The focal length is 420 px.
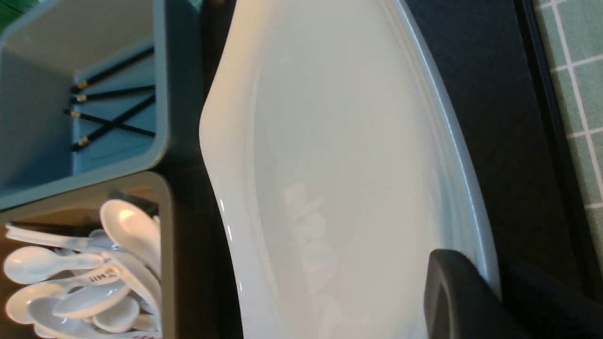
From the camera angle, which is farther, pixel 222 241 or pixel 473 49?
pixel 222 241

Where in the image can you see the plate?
[339, 141]

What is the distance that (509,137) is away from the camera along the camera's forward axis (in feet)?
0.997

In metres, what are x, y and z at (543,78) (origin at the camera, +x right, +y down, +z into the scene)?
(0.167, -0.067, 0.297)

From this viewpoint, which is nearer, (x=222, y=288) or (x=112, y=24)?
(x=222, y=288)

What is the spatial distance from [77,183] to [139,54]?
0.197 metres

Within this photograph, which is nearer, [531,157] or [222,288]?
[531,157]

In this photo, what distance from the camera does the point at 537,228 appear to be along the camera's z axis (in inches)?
11.34

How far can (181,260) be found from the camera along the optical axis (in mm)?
349

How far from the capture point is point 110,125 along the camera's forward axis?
542 mm

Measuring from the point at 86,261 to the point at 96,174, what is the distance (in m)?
0.084

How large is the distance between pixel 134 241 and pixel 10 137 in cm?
25.6

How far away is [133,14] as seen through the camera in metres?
0.493

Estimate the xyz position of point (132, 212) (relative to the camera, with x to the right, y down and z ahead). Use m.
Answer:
(-0.154, 0.034, 0.385)

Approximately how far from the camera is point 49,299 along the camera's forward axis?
0.422 metres

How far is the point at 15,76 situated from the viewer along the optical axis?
0.542 metres

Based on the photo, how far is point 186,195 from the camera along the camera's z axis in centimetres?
41.7

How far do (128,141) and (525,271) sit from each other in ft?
1.662
